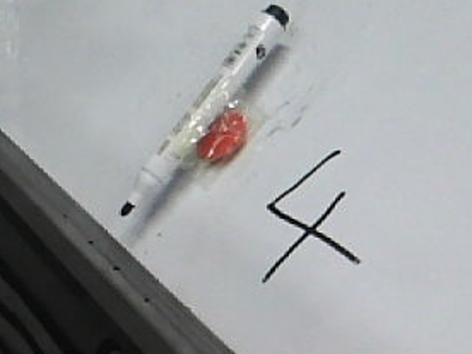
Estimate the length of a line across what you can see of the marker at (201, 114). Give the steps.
Actual size ≈ 13.3 cm
Opposite edges: (125, 215), (282, 9)
Size in the image = √((282 - 125)² + (215 - 9)²) = 259 px
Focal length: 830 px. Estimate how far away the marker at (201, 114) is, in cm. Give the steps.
Distance from the camera = focal length · actual size / size in the image = 830 · 13.3 / 259 = 42.6 cm
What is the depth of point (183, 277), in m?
0.40
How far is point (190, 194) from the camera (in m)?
0.42
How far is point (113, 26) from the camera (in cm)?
53.5
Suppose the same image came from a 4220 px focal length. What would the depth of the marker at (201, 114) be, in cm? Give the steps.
Distance from the camera = focal length · actual size / size in the image = 4220 · 13.3 / 259 = 216.7 cm
